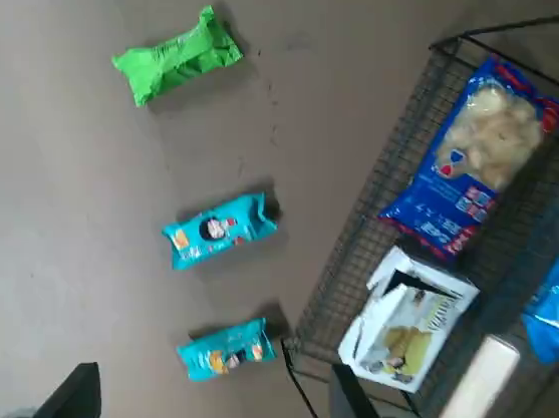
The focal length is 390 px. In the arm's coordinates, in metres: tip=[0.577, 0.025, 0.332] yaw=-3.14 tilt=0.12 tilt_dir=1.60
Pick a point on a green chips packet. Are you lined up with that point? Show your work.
Green chips packet: at (154, 69)
Where the gripper would land: (231, 219)
Offset right in the image ≈ -0.076 m
Offset up in the image ≈ 0.157 m
Image right, in the arm's axes = (cos(yaw), sin(yaw)) = (cos(-3.14), sin(-3.14)) = (-1.000, -0.002)
Image up, in the arm's axes = (-sin(yaw), cos(yaw)) = (0.002, -1.000)
Move = offset right × image right + offset up × image up = -0.076 × (-1.000, -0.002) + 0.157 × (0.002, -1.000) = (0.076, -0.157) m
Goal = tip + move = (0.577, 0.025) + (0.076, -0.157) = (0.653, -0.132) m
Length of the move = √(0.076² + (-0.157)²) = 0.174 m
Lined up (within 0.02 m)? 0.174 ≥ 0.02, so no
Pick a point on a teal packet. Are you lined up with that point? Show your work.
Teal packet: at (210, 357)
Where the gripper would land: (231, 219)
Offset right in the image ≈ -0.029 m
Offset up in the image ≈ -0.173 m
Image right, in the arm's axes = (cos(yaw), sin(yaw)) = (cos(-3.14), sin(-3.14)) = (-1.000, -0.002)
Image up, in the arm's axes = (-sin(yaw), cos(yaw)) = (0.002, -1.000)
Move = offset right × image right + offset up × image up = -0.029 × (-1.000, -0.002) + (-0.173) × (0.002, -1.000) = (0.029, 0.173) m
Goal = tip + move = (0.577, 0.025) + (0.029, 0.173) = (0.606, 0.198) m
Length of the move = √(0.029² + 0.173²) = 0.175 m
Lined up (within 0.02 m)? 0.175 ≥ 0.02, so no
